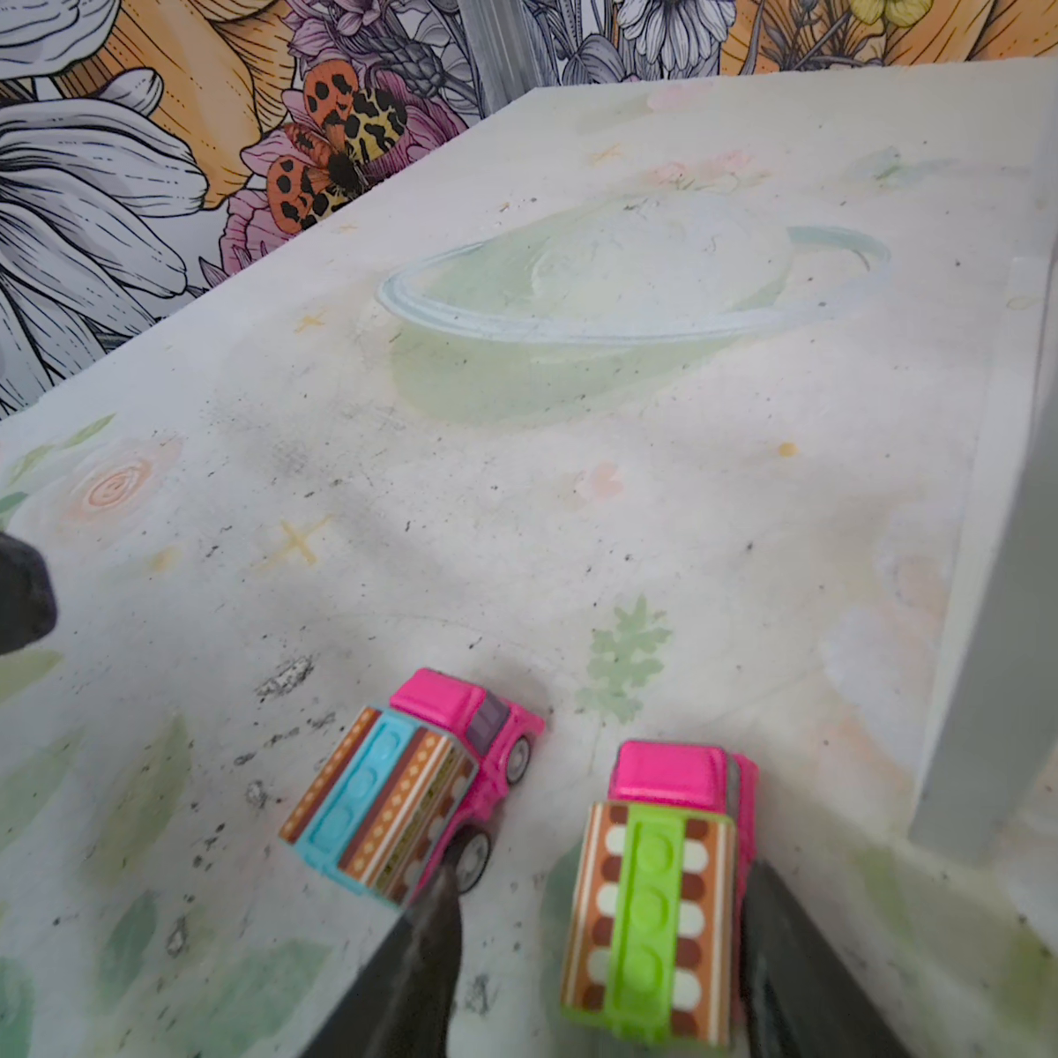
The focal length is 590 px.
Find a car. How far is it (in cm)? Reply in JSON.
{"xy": [431, 758], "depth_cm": 11.6}
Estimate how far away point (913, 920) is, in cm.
10.7
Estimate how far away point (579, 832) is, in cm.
13.2
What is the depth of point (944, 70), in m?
0.336
